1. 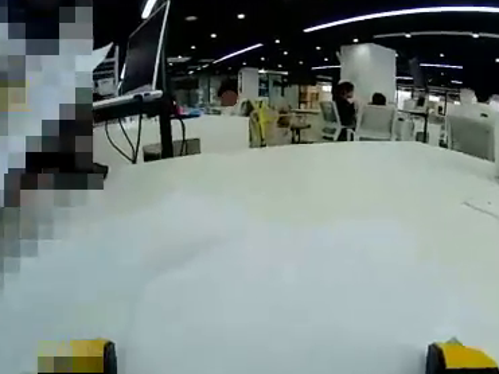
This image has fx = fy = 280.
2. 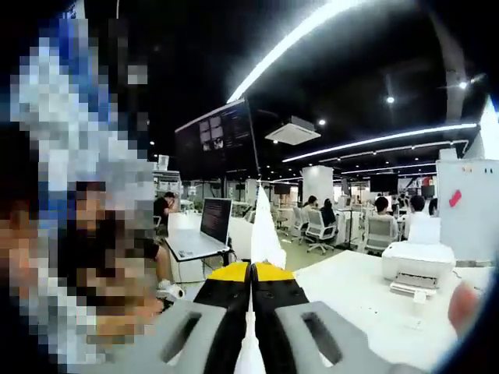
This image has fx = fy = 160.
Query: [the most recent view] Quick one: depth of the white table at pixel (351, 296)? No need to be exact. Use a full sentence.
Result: The white table at pixel (351, 296) lies at roughly 47cm from the camera.
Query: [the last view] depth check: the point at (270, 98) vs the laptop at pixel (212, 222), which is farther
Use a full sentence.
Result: For the point at (270, 98) versus the laptop at pixel (212, 222), the deeper object is the point at (270, 98).
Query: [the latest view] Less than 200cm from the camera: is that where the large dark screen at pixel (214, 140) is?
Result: yes
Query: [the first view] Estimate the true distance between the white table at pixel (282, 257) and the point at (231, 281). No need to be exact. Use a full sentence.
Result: Taking depth into account, the white table at pixel (282, 257) and the point at (231, 281) are 4cm apart.
